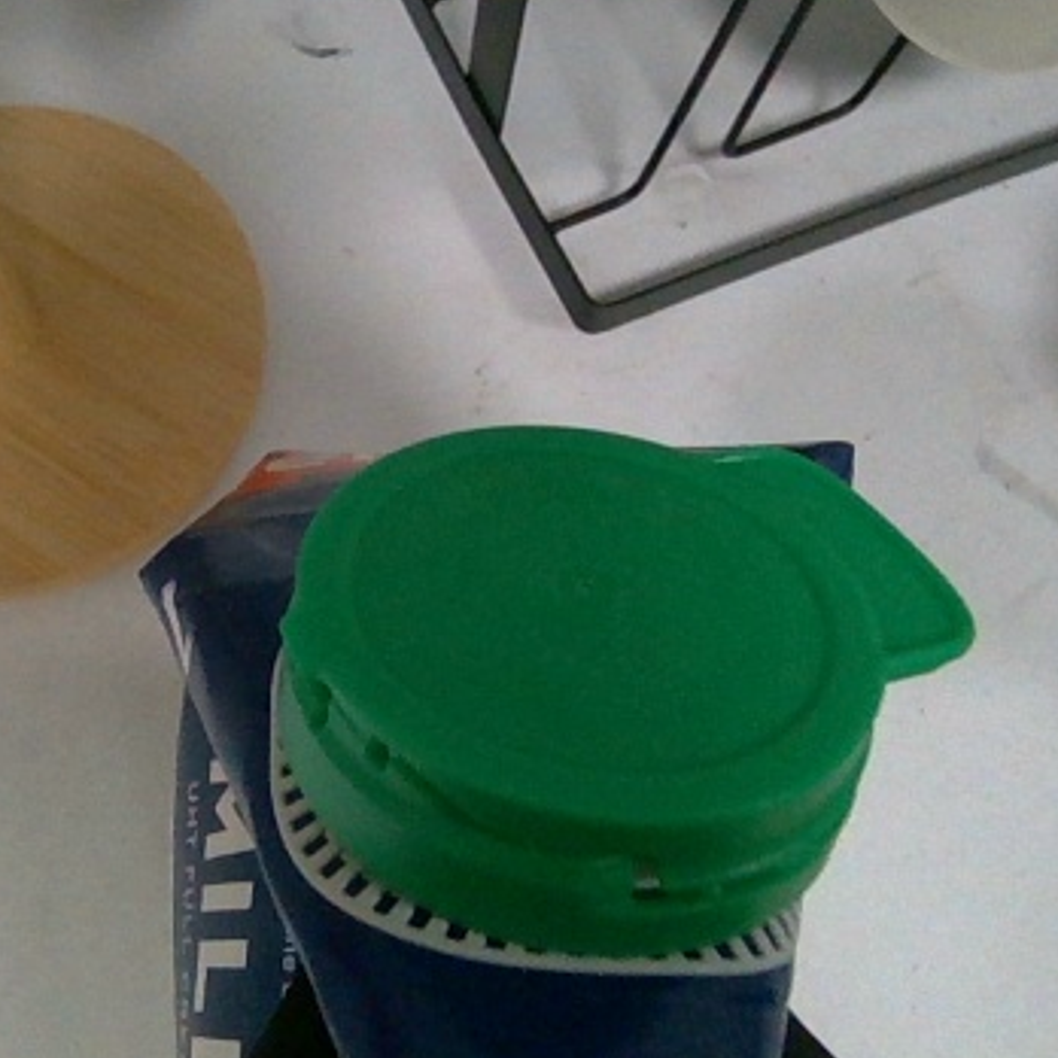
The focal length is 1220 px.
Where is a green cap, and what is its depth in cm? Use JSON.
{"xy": [591, 661], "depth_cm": 6.3}
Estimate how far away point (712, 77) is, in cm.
32.2
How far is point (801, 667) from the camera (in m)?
0.06
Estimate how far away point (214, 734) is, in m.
0.08
